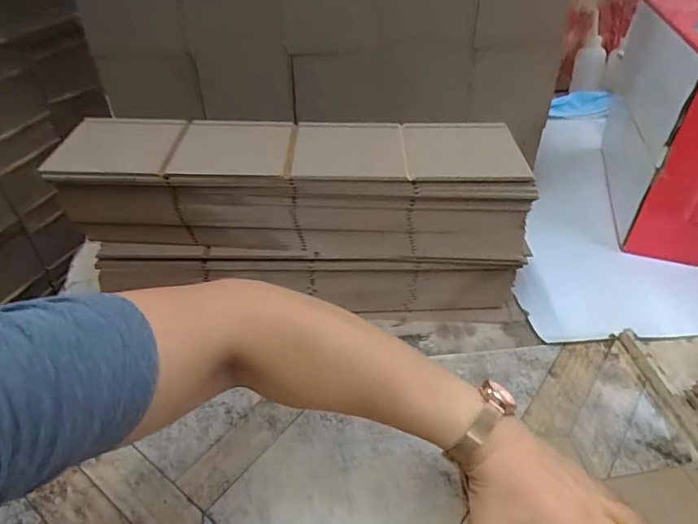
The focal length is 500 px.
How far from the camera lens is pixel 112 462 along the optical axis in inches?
16.18

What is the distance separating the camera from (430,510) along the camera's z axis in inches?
15.36

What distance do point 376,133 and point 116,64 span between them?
12.35 inches

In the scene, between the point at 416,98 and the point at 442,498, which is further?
the point at 416,98

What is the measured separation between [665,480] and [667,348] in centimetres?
16.5

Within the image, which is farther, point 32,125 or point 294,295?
point 32,125

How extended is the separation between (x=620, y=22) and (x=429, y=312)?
94.5 centimetres

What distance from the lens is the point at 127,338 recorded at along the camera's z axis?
275 mm

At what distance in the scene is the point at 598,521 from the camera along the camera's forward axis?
329 millimetres

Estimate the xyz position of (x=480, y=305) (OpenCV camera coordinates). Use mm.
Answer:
(148, 49, 569)

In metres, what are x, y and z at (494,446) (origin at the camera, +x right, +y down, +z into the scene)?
(0.096, 0.121, 0.332)

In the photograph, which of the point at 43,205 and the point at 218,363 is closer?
the point at 218,363

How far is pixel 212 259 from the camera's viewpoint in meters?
0.51

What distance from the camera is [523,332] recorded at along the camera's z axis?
549 millimetres

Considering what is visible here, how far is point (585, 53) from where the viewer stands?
1049 mm

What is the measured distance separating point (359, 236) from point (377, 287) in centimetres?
7.3

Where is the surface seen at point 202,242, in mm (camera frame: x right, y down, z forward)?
(-144, -20, 495)

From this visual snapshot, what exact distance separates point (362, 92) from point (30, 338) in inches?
21.26

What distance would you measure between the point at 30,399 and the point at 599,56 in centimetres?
117.2

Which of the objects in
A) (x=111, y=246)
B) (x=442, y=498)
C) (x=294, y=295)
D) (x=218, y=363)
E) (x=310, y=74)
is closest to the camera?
(x=218, y=363)

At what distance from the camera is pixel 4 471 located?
222 millimetres

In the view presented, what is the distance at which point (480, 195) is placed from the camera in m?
0.46

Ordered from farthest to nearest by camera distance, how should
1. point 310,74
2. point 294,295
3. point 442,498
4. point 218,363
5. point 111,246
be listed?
point 310,74, point 111,246, point 442,498, point 294,295, point 218,363
